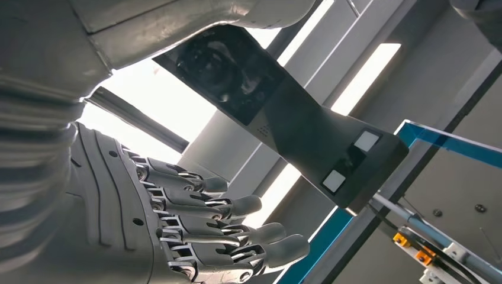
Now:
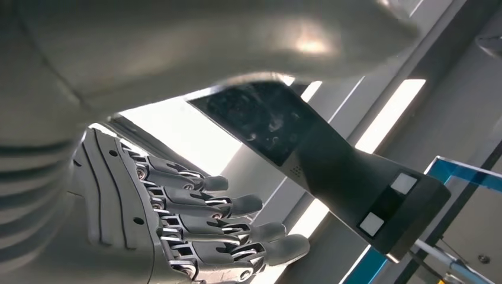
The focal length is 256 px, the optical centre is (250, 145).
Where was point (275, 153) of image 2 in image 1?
[242, 113]
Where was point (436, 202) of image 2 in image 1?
[394, 158]
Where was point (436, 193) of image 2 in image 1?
[395, 150]
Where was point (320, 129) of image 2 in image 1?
[288, 86]
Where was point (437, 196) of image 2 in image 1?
[396, 152]
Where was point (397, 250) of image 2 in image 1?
[355, 204]
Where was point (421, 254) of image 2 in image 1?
[384, 211]
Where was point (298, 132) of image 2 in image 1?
[265, 89]
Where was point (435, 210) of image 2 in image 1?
[393, 166]
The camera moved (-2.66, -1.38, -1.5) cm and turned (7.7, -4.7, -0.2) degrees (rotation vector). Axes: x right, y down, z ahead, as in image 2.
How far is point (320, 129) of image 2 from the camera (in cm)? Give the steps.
In image 1: (288, 86)
Lens distortion: small
With the camera's turn undone = (288, 86) rotated by (-7.7, 4.7, 0.2) degrees = (309, 121)
Parallax in x = 309 − 320 = -11 px
Pixels from centre = 309 − 250 = 59 px
Depth = (focal length × move right − pixels from centre × move ahead) / parallax = (256 × (-2.66) − 59 × (-1.5)) / (-11) = (-680.96 − (-88.5)) / (-11) = -592.46 / (-11) = 53.9 cm
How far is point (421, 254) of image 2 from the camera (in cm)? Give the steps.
In image 1: (384, 211)
Lens distortion: small
With the camera's turn undone = (384, 211) rotated by (-7.7, 4.7, 0.2) degrees = (419, 254)
Parallax in x = 419 − 421 = -2 px, too small to triangulate
Depth ≈ 155.7 cm
